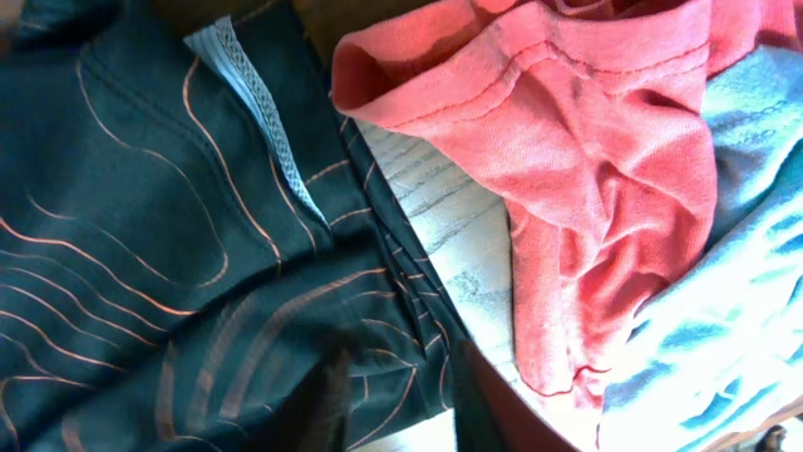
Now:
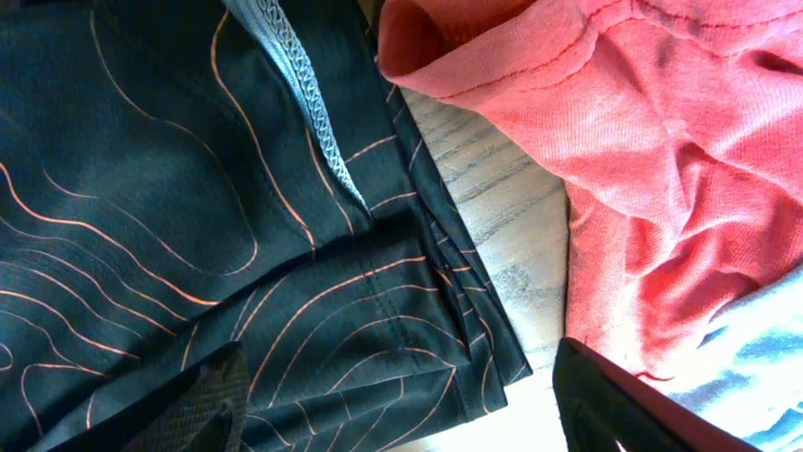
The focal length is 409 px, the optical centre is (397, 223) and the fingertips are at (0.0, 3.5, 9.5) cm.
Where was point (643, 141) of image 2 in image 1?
[562, 161]
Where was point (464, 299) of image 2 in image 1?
[420, 303]
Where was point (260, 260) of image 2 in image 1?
[230, 272]
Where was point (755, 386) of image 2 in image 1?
[677, 373]
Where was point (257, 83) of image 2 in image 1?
[225, 116]
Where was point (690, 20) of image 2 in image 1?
[587, 65]
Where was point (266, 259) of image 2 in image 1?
[236, 271]
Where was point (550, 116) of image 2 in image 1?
[480, 142]
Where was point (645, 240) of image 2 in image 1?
[575, 246]
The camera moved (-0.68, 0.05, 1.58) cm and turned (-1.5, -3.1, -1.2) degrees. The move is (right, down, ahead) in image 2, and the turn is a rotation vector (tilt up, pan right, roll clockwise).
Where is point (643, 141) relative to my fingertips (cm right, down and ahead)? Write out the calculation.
Match in image 1: (562, 161)
Lens distortion: small
Corrected for the turn = (562, 161) rotated by (1.5, 3.1, 1.2) degrees = (591, 152)
Parallax in x = 591 - 643 = -52 px
Pixels from centre = 591 - 397 = 194 px
Depth = (focal length × move right - pixels from centre × move ahead) / parallax = (409 × (-0.68) - 194 × 1.58) / (-52) = (-278.12 - 306.52) / (-52) = -584.64 / (-52) = 11.2 cm
Right of the camera = (x - centre x) × depth / focal length = (643 - 397) × 11.2 / 409 = 6.7 cm
Down from the camera = (y - centre y) × depth / focal length = (141 - 223) × 11.2 / 409 = -2.2 cm
From the fingertips = (right, down, depth) - fingertips = (6.7, -2.2, 11.2) - (0.0, 3.5, 9.5) = (6.7, -5.7, 1.7) cm
Is that point where the fingertips would close? no
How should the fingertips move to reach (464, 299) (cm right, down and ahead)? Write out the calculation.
Match in image 1: (420, 303)
Lens distortion: small
Corrected for the turn = (420, 303) rotated by (1.5, 3.1, 1.2) degrees = (441, 293)
Parallax in x = 441 - 464 = -23 px
Pixels from centre = 441 - 397 = 44 px
Depth = (focal length × move right - pixels from centre × move ahead) / parallax = (409 × (-0.68) - 44 × 1.58) / (-23) = (-278.12 - 69.52) / (-23) = -347.64 / (-23) = 15.1 cm
Right of the camera = (x - centre x) × depth / focal length = (464 - 397) × 15.1 / 409 = 2.5 cm
Down from the camera = (y - centre y) × depth / focal length = (299 - 223) × 15.1 / 409 = 2.8 cm
From the fingertips = (right, down, depth) - fingertips = (2.5, 2.8, 15.1) - (0.0, 3.5, 9.5) = (2.5, -0.7, 5.6) cm
Is that point where the fingertips would close? no
